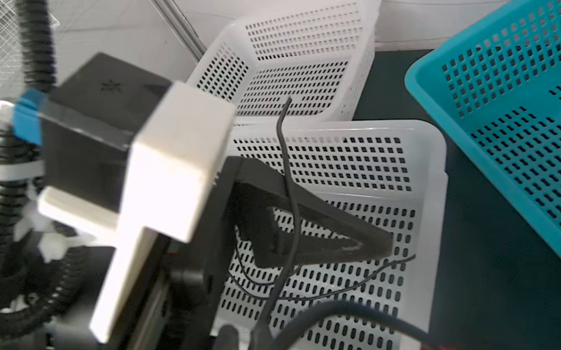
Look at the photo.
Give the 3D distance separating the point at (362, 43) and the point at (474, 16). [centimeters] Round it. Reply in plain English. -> The actual distance between the point at (362, 43) and the point at (474, 16) is close to 18 centimetres.
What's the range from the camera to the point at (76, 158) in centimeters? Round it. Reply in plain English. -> The camera sees the point at (76, 158) at a depth of 9 centimetres.
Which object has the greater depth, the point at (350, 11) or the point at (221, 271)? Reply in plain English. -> Seen from the camera, of the point at (350, 11) and the point at (221, 271) the further one is the point at (350, 11).
